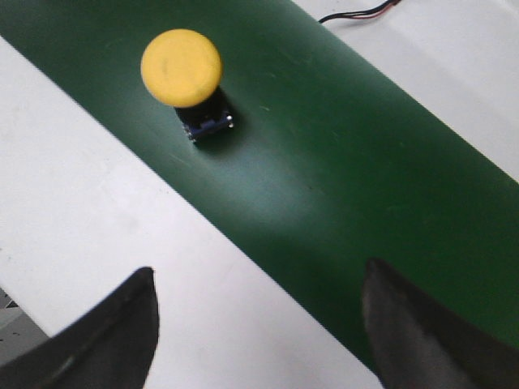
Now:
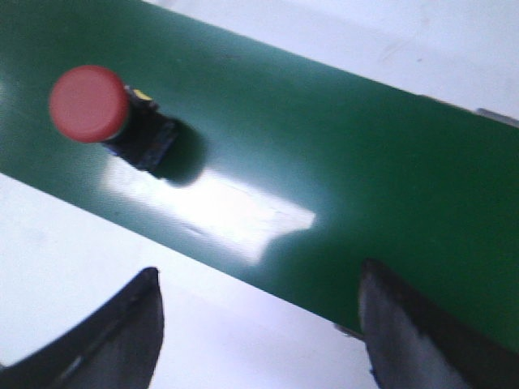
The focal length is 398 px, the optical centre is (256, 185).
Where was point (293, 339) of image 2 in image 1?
out of view
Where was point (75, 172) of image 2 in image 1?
[223, 190]
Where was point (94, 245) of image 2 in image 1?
[185, 249]
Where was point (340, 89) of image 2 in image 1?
[511, 202]
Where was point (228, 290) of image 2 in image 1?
[306, 339]
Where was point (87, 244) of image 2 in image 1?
[178, 246]
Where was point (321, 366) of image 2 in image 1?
out of view
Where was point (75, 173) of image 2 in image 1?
[222, 191]
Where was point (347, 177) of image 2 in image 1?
[493, 290]
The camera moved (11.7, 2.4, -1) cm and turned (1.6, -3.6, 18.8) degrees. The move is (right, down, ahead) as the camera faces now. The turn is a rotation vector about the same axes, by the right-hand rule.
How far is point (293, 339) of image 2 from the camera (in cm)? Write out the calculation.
Same point in image 1: out of view, so can't triangulate
Depth ≈ 30.1 cm
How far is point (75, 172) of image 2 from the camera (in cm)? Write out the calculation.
Same point in image 1: (223, 190)
Lens distortion: small
Without the rotation = (223, 190) rotated by (-1.6, 3.6, -18.8) degrees = (253, 207)
Shift in x = 253 - 75 = 178 px
Pixels from centre = 253 - 256 = -3 px
Depth = (focal length · move right - pixels from centre · move ahead) / shift = (398 · 11.7 - (-3) · (-1)) / 178 = (4656.6 - 3) / 178 = 4653.6 / 178 = 26.1 cm
